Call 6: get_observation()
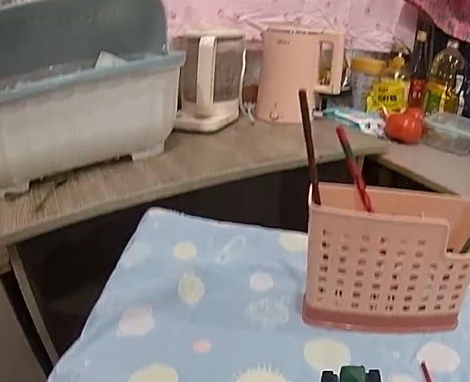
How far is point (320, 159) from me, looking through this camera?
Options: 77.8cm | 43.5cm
77.8cm
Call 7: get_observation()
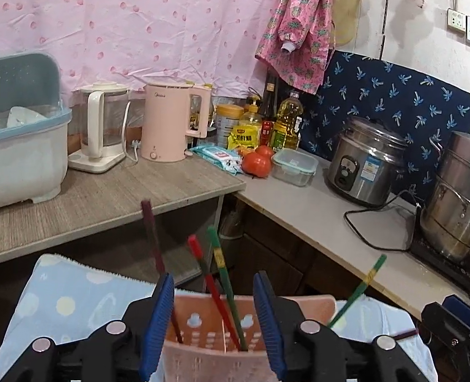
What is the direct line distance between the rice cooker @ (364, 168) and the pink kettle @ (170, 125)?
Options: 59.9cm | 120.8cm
59.9cm
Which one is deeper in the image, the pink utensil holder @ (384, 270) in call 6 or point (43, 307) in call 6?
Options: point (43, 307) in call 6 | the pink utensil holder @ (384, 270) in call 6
point (43, 307) in call 6
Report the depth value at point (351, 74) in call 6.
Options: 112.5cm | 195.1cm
112.5cm
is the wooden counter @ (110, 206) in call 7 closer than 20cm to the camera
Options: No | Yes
No
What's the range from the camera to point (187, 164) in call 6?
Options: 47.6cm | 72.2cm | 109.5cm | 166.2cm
72.2cm
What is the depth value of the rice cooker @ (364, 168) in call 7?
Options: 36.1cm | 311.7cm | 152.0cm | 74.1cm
74.1cm
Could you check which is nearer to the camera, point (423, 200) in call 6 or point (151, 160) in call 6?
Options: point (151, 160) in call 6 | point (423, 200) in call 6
point (423, 200) in call 6
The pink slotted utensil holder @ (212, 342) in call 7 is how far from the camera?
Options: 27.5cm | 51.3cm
27.5cm
